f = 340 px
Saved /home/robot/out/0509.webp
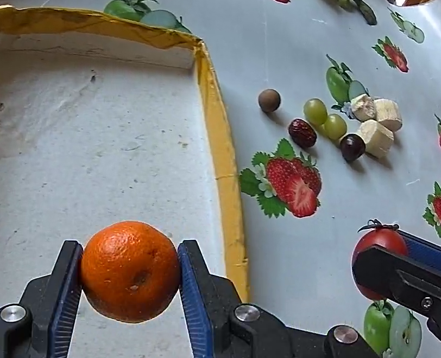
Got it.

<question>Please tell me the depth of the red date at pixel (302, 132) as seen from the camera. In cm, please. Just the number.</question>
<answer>30.0</answer>
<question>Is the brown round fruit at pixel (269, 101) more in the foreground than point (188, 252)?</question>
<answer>Nope.</answer>
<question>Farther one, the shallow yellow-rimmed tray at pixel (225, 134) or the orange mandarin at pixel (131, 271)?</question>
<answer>shallow yellow-rimmed tray</answer>
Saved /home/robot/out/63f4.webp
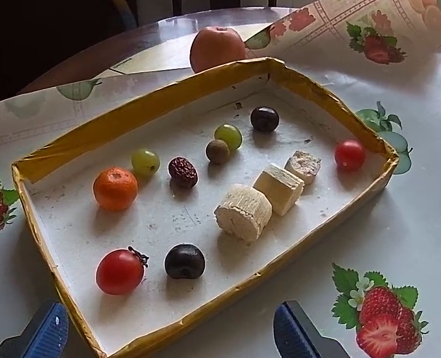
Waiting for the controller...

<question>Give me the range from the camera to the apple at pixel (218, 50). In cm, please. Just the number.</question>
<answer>38.2</answer>
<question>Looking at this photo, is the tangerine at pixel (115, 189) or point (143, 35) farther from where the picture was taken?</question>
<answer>point (143, 35)</answer>
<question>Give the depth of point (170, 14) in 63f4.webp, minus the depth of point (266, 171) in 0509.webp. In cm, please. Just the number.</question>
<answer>93.2</answer>
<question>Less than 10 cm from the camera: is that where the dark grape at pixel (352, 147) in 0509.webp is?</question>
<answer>Nope.</answer>
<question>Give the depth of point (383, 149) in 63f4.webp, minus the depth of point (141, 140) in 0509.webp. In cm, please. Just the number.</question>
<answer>5.1</answer>
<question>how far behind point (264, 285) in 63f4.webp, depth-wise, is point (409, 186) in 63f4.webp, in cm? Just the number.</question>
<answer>6.6</answer>
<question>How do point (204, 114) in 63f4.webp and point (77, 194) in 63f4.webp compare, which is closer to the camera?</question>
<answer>point (77, 194) in 63f4.webp</answer>
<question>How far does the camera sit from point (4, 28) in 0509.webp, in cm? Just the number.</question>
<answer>20.2</answer>
